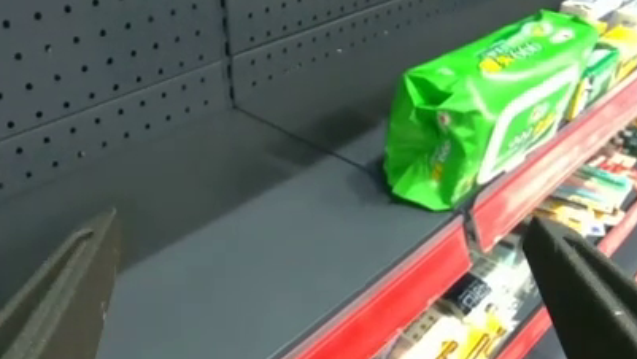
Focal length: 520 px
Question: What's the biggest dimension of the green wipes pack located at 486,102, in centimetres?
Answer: 21.9 cm

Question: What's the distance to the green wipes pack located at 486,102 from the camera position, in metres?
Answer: 0.370 m

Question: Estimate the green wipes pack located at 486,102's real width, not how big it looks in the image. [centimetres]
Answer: 10.7 cm

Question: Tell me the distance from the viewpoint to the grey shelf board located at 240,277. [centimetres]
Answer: 38.0 cm

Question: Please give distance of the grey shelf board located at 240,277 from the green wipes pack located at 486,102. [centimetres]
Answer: 21.5 cm

